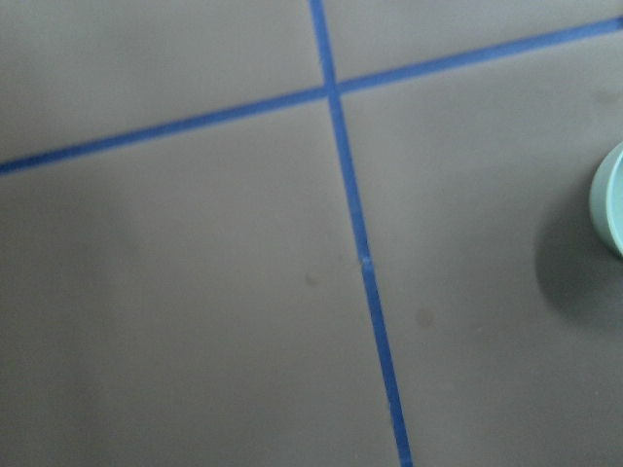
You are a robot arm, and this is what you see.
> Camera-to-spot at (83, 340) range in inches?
14.9 inches
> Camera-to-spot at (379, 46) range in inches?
13.4 inches
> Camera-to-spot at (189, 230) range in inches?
14.4 inches
